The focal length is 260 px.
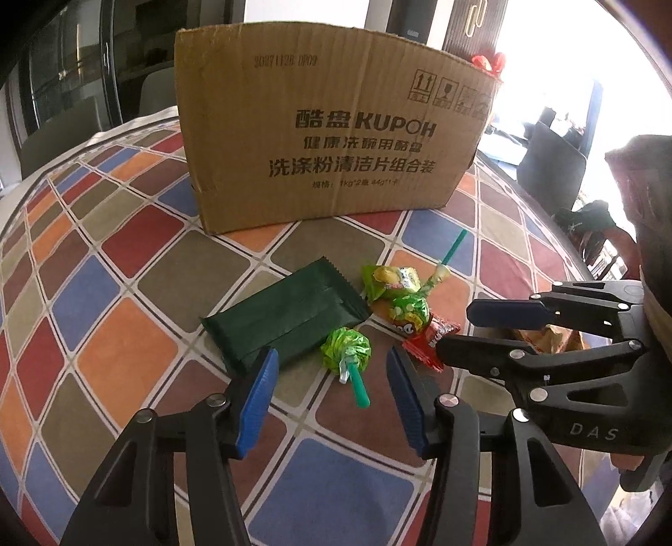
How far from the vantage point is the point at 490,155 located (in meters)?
2.153

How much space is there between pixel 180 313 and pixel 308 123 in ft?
0.457

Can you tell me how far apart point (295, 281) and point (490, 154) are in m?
2.991

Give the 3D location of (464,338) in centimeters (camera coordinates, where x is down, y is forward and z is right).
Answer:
(2.6, 11.5, 6.5)

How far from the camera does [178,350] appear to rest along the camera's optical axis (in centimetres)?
12.8

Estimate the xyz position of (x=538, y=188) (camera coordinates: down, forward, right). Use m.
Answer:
(-0.511, 0.967, 1.084)

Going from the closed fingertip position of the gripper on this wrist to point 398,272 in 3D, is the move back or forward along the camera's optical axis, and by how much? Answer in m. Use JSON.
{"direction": "forward", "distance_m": 0.033}

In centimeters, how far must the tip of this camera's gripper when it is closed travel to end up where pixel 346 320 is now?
2.4

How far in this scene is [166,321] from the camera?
0.450 feet

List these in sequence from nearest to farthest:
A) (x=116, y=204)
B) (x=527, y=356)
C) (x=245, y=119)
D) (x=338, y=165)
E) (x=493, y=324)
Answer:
1. (x=527, y=356)
2. (x=245, y=119)
3. (x=493, y=324)
4. (x=338, y=165)
5. (x=116, y=204)

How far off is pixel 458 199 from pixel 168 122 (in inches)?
20.00

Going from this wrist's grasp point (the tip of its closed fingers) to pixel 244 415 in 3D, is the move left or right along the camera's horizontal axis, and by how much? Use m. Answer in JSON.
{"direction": "left", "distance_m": 0.028}

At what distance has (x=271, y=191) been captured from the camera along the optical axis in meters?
0.164

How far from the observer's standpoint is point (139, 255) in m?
0.162

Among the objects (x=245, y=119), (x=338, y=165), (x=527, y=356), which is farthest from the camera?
(x=338, y=165)

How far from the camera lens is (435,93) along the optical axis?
0.127 m

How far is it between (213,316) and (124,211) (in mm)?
179

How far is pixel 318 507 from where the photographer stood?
9.1 centimetres

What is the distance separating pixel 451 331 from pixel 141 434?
161 mm

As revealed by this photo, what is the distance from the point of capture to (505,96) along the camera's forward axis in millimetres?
1785

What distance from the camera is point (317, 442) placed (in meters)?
0.112

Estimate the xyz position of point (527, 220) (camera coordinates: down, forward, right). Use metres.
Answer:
(-0.090, 0.276, 0.271)

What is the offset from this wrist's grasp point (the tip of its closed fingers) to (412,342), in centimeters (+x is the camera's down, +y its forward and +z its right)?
(-0.3, 1.0, 4.6)

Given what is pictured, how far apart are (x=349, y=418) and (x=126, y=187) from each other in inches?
12.75

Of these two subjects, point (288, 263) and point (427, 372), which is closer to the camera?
point (427, 372)

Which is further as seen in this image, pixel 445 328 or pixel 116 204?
pixel 116 204

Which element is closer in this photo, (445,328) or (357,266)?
(445,328)
